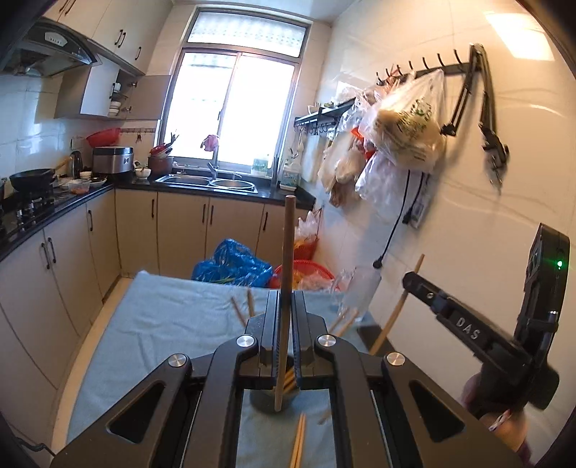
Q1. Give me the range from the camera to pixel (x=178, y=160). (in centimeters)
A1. about 176.4 centimeters

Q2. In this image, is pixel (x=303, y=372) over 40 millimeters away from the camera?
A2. yes

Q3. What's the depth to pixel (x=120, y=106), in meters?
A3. about 1.288 meters

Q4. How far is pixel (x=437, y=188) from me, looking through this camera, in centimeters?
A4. about 55.0 centimeters

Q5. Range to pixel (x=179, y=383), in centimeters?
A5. about 5.4 centimeters

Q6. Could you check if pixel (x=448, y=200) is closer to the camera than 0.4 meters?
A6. no

